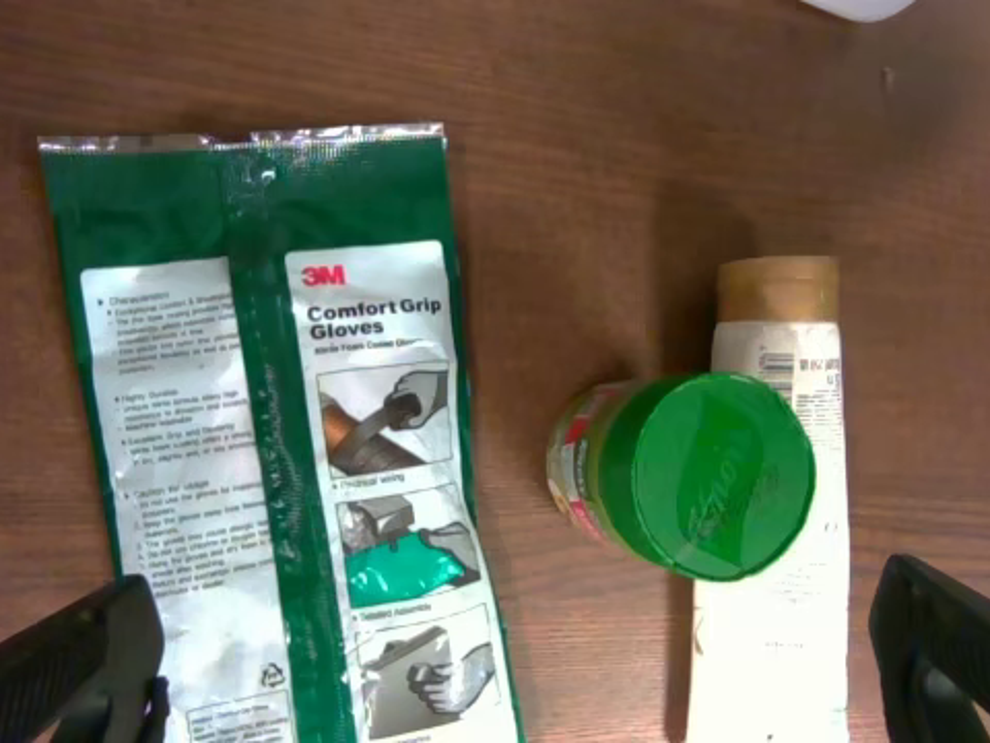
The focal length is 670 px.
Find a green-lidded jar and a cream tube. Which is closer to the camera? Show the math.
Green-lidded jar: pixel (679, 463), depth ≈ 20.4 cm
Cream tube: pixel (772, 618), depth ≈ 27.4 cm
Comparison: 20.4 < 27.4
Answer: green-lidded jar
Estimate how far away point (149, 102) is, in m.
0.254
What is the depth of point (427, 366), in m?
0.256
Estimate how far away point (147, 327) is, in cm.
23.6
